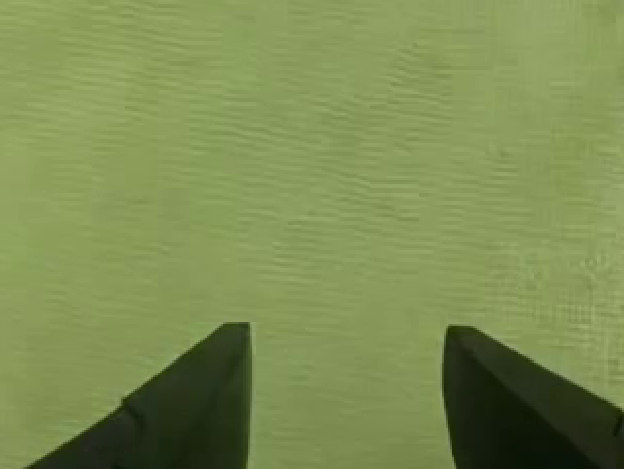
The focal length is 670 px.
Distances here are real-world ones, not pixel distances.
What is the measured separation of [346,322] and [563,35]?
0.083 meters

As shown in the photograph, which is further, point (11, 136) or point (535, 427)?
point (11, 136)

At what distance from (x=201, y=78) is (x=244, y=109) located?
1.2 centimetres

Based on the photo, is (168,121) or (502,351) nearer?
(502,351)

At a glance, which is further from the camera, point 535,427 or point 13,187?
point 13,187

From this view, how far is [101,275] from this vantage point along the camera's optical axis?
146 mm

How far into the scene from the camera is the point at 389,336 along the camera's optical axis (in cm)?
14.7

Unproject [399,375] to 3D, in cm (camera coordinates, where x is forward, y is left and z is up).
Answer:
(14.6, -1.9, -3.1)

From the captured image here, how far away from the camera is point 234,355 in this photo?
9.0cm

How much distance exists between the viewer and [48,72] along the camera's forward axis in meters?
0.150

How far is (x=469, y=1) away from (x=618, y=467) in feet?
0.392

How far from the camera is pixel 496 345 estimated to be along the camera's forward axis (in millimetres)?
97

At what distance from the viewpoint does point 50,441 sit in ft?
0.466

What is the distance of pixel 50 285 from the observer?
0.477 feet

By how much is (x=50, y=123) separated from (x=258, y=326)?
0.066m

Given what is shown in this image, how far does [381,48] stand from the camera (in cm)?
15.3

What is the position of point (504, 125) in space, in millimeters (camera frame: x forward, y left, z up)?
(153, -43, 25)

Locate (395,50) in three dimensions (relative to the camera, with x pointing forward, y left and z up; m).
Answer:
(0.153, -0.019, 0.042)

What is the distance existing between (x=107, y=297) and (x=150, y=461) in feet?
0.295

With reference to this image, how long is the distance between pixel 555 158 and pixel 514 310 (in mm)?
35

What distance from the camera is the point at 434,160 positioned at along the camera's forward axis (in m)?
0.151
